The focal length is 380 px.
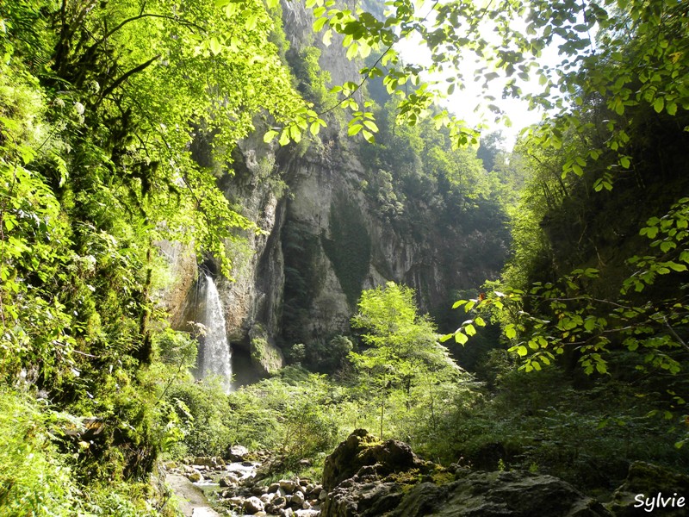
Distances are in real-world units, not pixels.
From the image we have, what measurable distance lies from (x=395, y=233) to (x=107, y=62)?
3424 cm

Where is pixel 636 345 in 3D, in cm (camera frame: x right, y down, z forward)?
(183, 55, 239)

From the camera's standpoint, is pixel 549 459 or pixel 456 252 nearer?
pixel 549 459

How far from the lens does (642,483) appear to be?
9.82ft

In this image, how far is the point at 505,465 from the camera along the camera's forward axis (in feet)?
19.6

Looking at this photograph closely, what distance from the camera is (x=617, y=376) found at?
8.36 m

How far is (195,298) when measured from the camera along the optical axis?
1912 cm

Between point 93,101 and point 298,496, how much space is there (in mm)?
8217

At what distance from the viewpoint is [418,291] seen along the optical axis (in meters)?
37.4

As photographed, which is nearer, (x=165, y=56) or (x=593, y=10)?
(x=593, y=10)

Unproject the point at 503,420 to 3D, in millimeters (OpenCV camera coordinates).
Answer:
(3414, 3488, 8172)

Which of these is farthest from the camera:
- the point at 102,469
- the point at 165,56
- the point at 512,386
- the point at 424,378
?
the point at 424,378

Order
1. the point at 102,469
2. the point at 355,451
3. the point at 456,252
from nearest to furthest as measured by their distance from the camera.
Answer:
the point at 102,469 → the point at 355,451 → the point at 456,252

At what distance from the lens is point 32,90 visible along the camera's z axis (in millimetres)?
3379

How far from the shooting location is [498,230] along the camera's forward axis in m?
41.6

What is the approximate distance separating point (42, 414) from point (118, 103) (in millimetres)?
3788

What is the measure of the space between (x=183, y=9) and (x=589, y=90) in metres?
5.48

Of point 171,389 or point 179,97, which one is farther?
point 171,389

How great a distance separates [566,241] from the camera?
13.0 m

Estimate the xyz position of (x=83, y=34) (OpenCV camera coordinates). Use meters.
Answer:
(-3.23, -2.79, 4.72)

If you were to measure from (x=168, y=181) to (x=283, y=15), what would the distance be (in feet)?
99.9

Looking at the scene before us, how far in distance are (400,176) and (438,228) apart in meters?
7.13

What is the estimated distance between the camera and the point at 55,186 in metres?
3.67
